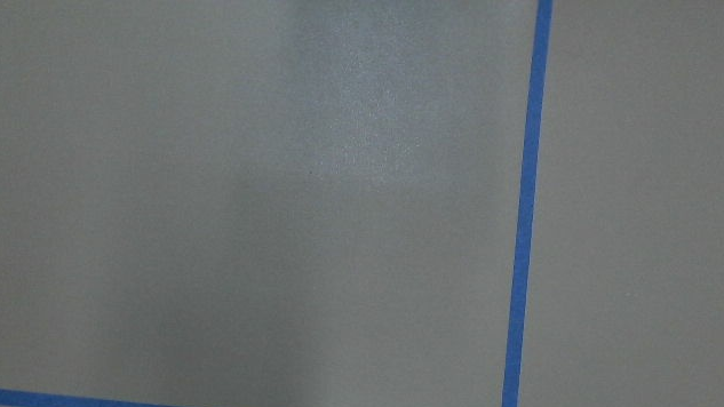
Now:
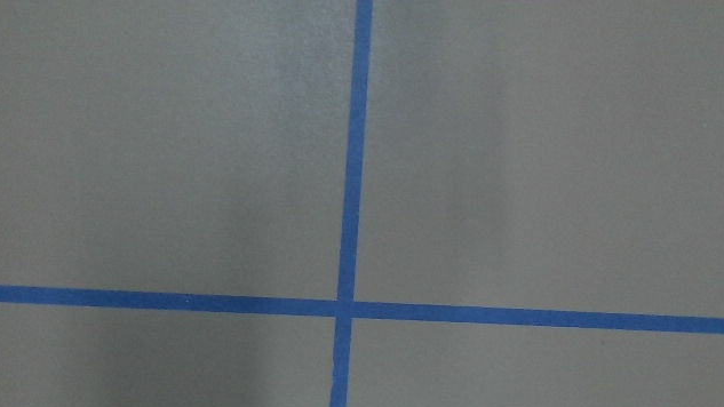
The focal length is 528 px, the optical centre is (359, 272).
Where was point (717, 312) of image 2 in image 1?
out of view
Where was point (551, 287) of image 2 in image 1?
out of view
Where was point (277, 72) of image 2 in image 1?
[450, 216]
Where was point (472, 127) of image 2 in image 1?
[632, 274]
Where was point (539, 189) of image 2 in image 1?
[694, 336]
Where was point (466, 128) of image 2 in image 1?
[625, 275]
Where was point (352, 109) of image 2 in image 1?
[519, 253]
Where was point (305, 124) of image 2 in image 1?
[475, 266]
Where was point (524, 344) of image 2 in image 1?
out of view
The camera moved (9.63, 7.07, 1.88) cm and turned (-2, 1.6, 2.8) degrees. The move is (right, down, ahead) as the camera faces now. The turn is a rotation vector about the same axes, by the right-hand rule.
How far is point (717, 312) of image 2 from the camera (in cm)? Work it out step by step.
Same point in image 1: out of view, so can't triangulate
Depth by eye ~ 33.4 cm
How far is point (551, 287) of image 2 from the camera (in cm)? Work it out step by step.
Same point in image 1: out of view, so can't triangulate
Depth by eye ~ 32.7 cm
